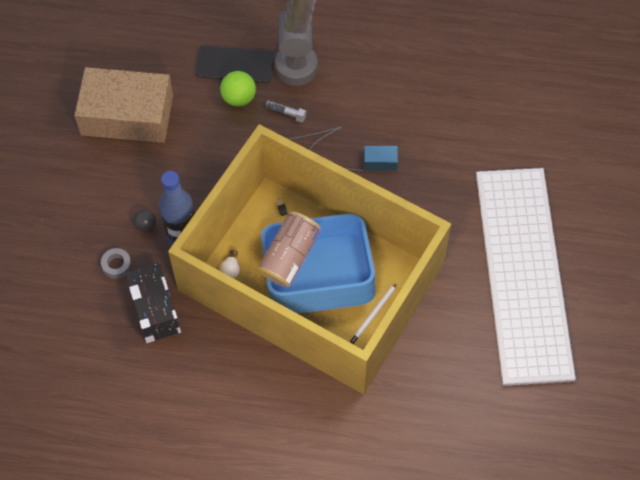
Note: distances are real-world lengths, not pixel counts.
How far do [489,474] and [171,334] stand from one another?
24.63 inches

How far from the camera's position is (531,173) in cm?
256.7

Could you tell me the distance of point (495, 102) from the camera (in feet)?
8.72

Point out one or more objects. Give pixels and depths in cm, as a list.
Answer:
- bin [328, 267]: 246.4 cm
- ball [237, 88]: 259.9 cm

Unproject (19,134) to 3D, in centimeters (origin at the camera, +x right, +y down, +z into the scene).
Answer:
(-59.4, -20.9, 263.1)

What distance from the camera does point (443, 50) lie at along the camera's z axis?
8.899 feet

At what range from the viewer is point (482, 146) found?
2614mm

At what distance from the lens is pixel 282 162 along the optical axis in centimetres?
248.6

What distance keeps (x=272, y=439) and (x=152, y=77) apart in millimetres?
753

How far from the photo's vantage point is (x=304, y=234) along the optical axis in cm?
234.3

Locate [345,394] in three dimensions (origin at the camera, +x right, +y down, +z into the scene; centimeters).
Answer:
(4.6, 27.8, 239.1)

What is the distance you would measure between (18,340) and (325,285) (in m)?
0.57

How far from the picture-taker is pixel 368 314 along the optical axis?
2456 millimetres

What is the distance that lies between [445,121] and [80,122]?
0.72m

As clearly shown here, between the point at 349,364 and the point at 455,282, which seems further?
the point at 455,282

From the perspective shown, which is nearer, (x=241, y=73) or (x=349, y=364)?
(x=349, y=364)

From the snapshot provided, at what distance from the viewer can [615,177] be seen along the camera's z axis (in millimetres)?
2582
